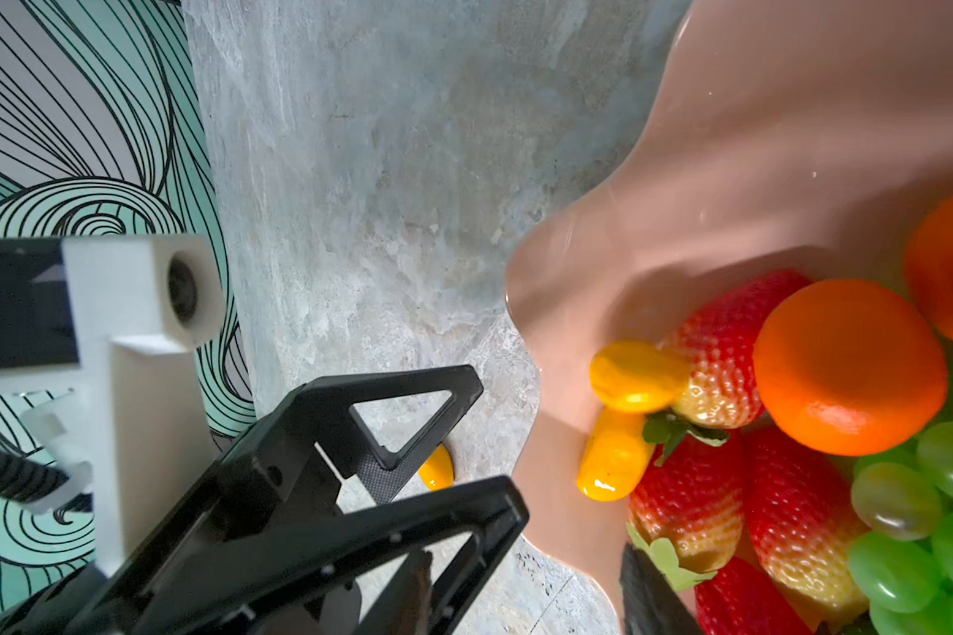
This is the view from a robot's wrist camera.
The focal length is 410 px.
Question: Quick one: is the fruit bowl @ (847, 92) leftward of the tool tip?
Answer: Nope

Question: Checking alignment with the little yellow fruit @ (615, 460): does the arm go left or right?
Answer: Right

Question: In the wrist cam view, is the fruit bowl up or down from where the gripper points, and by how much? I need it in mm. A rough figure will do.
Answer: Up by 93 millimetres

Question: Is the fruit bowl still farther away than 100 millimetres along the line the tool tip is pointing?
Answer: Nope

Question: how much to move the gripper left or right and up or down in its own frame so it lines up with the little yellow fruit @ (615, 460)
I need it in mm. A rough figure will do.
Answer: Right by 37 millimetres and down by 23 millimetres

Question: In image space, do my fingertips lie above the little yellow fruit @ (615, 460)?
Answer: Nope

